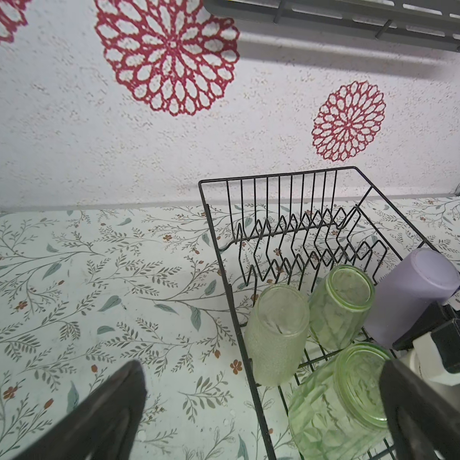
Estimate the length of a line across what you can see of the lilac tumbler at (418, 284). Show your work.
Actual span ≈ 14.4 cm
Edge pixels: (367, 332), (447, 259)
Apparent span = sqrt((447 - 367)^2 + (332 - 259)^2) = 108 px
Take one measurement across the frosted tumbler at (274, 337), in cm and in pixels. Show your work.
Actual span ≈ 11.8 cm
Edge pixels: (261, 384), (290, 286)
Apparent span = sqrt((290 - 261)^2 + (384 - 286)^2) = 102 px
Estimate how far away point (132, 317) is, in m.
0.38
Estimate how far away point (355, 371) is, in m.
0.21
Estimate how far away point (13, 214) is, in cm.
47.6
